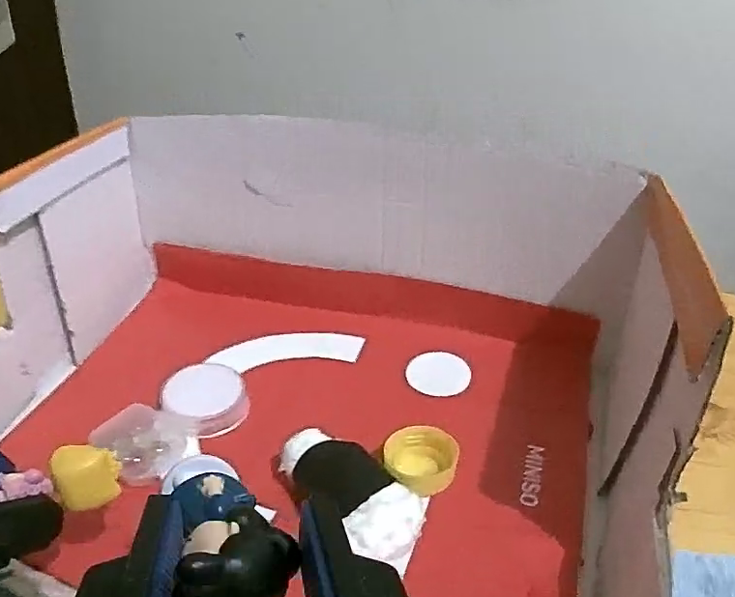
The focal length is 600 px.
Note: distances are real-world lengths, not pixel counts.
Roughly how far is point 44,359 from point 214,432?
0.103 metres

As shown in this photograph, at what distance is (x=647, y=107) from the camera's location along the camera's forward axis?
1.110 meters

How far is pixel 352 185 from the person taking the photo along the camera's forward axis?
301 millimetres

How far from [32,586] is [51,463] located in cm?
3.9

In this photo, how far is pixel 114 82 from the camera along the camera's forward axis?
4.631 ft

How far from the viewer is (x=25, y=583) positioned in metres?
0.141

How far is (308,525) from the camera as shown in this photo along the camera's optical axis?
106 millimetres

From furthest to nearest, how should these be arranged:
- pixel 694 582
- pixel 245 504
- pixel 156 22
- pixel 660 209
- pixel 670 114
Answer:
pixel 156 22, pixel 670 114, pixel 660 209, pixel 694 582, pixel 245 504

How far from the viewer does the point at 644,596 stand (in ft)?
0.487

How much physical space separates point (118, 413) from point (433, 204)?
179 mm

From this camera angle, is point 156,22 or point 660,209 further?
point 156,22

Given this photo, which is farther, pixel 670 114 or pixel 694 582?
pixel 670 114

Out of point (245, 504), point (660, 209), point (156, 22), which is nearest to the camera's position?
point (245, 504)

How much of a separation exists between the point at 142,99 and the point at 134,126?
1269 millimetres

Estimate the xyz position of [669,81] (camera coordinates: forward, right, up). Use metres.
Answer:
(1.064, 0.642, 0.450)

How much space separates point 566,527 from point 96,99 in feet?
5.272

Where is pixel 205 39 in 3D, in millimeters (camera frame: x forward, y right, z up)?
(1292, -354, 627)

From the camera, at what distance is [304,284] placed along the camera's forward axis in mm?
331

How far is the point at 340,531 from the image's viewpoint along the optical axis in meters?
0.103

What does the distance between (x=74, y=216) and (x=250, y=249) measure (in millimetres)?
100

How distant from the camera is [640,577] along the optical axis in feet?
0.519

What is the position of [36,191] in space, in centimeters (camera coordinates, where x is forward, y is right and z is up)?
(24.3, -15.0, 5.3)

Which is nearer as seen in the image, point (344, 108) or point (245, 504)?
point (245, 504)
